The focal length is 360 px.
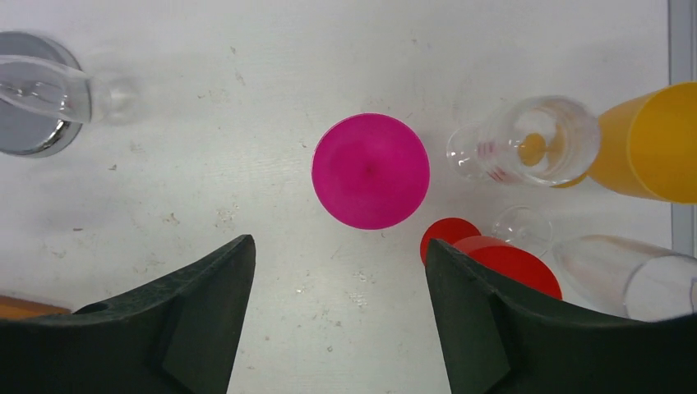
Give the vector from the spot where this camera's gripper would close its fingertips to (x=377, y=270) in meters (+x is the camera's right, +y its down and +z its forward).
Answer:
(0.041, 0.070, 0.277)

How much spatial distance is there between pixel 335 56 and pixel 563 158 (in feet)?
0.89

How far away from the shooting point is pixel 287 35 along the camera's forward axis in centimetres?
41.1

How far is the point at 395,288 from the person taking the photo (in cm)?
42.7

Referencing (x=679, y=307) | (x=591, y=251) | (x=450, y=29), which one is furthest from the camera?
(x=450, y=29)

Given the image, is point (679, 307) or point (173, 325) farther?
point (679, 307)

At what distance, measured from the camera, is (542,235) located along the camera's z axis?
16.22 inches

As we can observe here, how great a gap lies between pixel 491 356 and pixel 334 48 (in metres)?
0.39

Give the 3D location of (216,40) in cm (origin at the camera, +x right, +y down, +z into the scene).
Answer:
(-15.2, -18.3, 41.6)

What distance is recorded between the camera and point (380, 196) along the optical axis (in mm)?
261

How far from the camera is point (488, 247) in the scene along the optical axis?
253mm

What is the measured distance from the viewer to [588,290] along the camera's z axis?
0.826 feet

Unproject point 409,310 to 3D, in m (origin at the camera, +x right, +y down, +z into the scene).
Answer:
(0.077, 0.137, 0.428)

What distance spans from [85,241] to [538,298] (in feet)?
1.71

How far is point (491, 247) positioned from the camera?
0.25m

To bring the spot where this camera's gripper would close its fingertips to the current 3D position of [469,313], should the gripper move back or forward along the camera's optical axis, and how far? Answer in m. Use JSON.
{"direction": "back", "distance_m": 0.053}

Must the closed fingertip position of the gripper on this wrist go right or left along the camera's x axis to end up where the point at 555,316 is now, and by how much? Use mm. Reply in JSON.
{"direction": "right", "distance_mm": 43}

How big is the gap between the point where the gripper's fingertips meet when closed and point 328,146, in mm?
121

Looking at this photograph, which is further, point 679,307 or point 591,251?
point 591,251

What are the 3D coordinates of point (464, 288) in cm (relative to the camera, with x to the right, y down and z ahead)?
(3.4, 2.6, 10.1)

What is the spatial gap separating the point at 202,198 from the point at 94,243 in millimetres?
154

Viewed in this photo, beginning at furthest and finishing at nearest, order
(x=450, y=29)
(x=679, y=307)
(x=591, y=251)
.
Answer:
(x=450, y=29), (x=591, y=251), (x=679, y=307)

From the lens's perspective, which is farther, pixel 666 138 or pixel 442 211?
pixel 442 211

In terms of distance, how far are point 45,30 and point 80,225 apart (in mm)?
238

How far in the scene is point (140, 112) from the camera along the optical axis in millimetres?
428

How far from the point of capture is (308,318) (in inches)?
17.15

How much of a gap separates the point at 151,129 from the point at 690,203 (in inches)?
20.25
